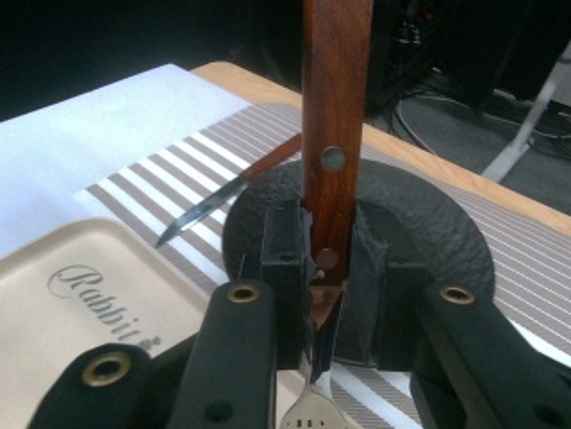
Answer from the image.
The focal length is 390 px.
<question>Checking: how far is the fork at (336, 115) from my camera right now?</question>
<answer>roughly 7.8 centimetres</answer>
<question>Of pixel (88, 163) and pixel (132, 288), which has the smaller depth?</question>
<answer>pixel (132, 288)</answer>
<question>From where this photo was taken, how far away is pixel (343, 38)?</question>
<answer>roughly 7.3 centimetres</answer>
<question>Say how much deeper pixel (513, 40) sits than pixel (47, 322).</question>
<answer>roughly 108.4 centimetres</answer>
